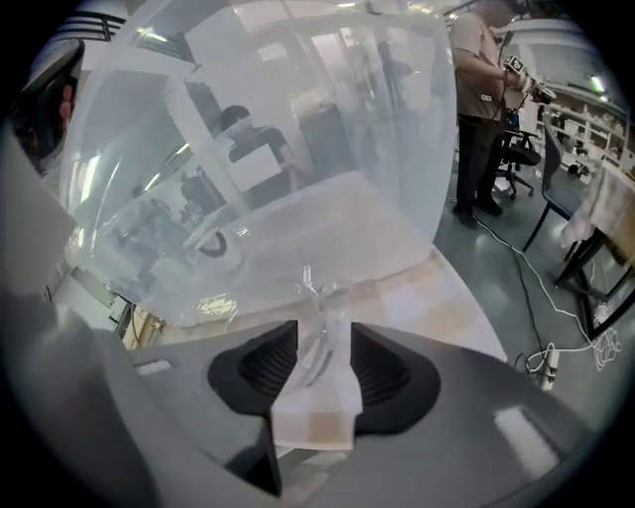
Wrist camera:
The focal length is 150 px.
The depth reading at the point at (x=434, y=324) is 0.134 meters.
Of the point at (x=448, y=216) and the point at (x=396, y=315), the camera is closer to the point at (x=396, y=315).
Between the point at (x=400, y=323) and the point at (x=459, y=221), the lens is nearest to the point at (x=400, y=323).
